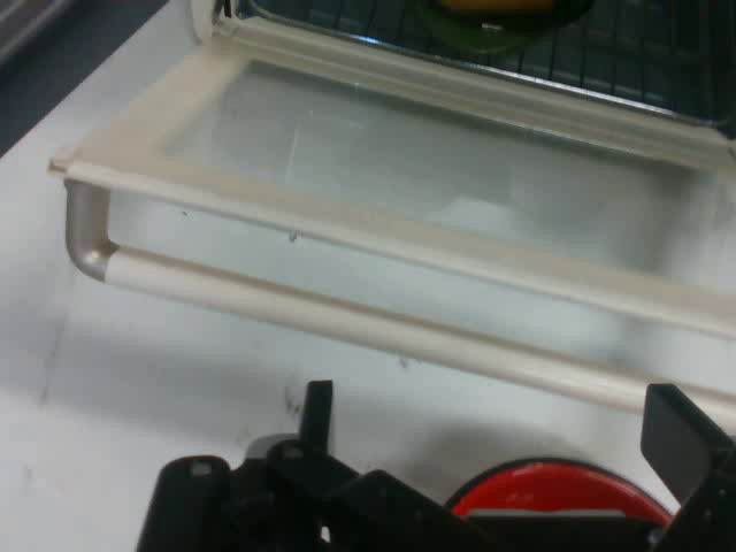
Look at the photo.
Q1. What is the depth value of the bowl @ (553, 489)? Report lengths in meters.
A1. 0.349 meters

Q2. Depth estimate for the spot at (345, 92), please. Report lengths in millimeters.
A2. 500 millimeters

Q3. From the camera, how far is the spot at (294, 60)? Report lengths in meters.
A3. 0.457 meters

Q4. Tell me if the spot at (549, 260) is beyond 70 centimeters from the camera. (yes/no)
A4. no

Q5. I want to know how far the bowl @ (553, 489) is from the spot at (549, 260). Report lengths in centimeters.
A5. 12.3 centimeters

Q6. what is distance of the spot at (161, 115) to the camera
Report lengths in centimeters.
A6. 34.7 centimeters

